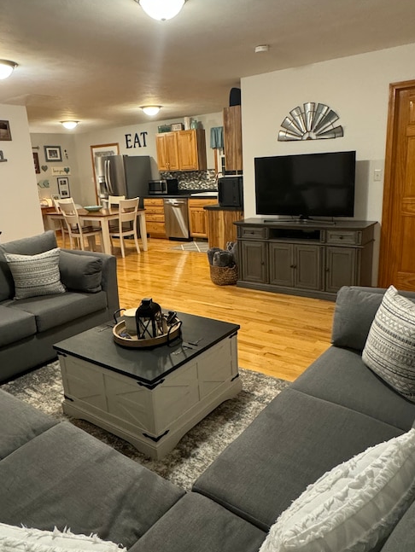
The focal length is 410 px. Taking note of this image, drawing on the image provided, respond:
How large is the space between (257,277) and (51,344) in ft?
8.12

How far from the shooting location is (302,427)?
1.54 metres

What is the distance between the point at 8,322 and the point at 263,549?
94.6 inches

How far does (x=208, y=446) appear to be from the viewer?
6.92ft

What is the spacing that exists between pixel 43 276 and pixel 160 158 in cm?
578

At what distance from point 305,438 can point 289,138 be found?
3.84 metres

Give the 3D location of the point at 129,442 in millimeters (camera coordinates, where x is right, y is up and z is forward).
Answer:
(-404, -859, 2134)

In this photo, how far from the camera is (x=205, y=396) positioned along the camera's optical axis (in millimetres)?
2288

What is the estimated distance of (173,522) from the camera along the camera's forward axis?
3.82 ft

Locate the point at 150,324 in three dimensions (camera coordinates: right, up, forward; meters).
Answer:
(-0.31, -0.26, 2.24)

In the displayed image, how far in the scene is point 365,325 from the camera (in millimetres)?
2075

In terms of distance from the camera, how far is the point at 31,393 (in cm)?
269

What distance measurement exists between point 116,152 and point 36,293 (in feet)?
23.2

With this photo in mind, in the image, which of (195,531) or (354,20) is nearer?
(195,531)

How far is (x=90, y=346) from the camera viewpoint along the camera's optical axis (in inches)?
89.2

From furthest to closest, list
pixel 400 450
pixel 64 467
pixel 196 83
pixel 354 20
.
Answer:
pixel 196 83
pixel 354 20
pixel 64 467
pixel 400 450

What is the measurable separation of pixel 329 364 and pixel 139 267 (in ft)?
14.7

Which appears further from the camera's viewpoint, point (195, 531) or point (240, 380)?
point (240, 380)

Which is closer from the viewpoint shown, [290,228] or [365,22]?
[365,22]

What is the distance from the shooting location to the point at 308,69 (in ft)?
14.2

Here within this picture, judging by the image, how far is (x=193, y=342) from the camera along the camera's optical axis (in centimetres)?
223

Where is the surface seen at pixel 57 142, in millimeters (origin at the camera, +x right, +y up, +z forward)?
(-3604, 3226, 9879)

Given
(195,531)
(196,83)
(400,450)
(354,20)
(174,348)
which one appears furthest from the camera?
(196,83)
